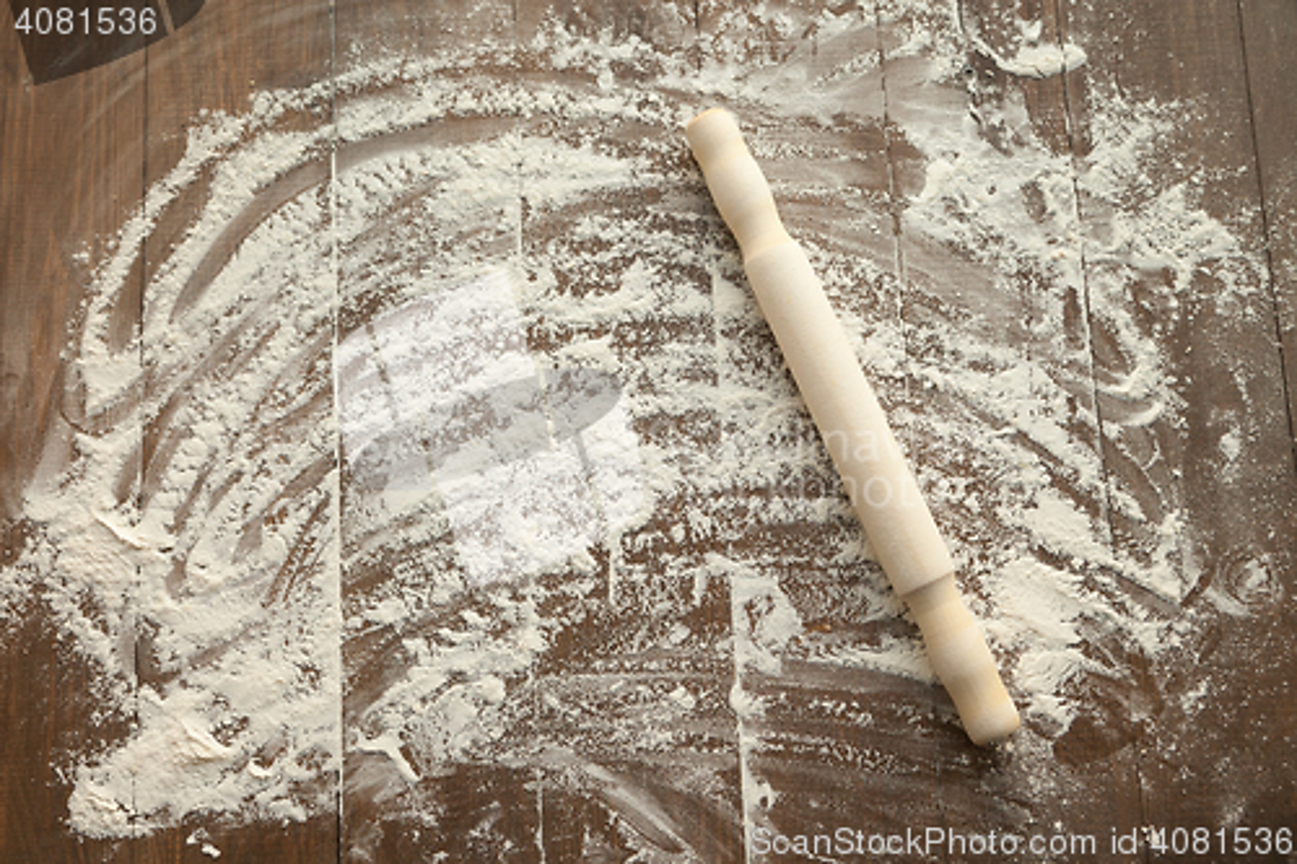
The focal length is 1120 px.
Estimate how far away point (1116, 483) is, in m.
0.68
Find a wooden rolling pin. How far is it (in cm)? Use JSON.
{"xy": [852, 426], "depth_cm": 64.1}
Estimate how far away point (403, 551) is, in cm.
66.8
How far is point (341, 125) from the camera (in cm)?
69.0
